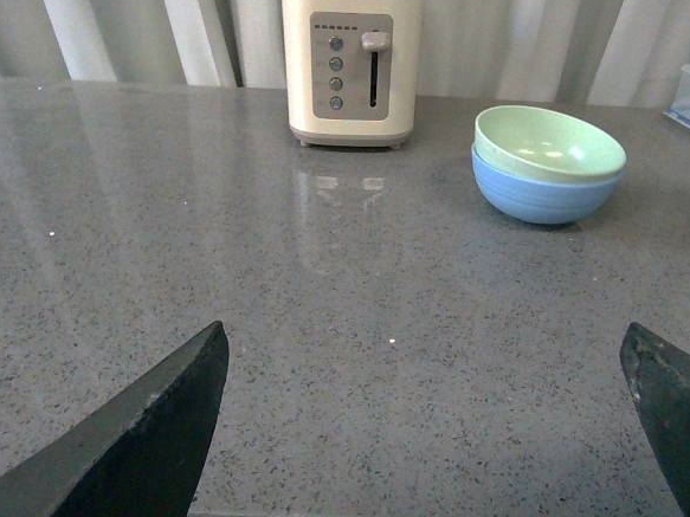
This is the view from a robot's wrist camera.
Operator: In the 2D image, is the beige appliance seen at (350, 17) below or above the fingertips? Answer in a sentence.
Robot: The beige appliance seen at (350, 17) appears above the fingertips in the 2D image.
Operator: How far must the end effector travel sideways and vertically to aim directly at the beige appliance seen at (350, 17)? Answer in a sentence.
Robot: 3.4 centimetres to the left and 2.7 centimetres up should do it.
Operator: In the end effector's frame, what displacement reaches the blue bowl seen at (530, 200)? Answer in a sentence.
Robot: In gripper coordinates, the offset from the fingertips to the blue bowl seen at (530, 200) is 12.2 centimetres to the right, 10.1 centimetres down and 28.3 centimetres forward.
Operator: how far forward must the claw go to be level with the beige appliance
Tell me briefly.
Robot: Something like 44.7 centimetres.
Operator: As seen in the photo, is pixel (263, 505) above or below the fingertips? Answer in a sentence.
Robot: Pixel (263, 505) appears below the fingertips in the photo.
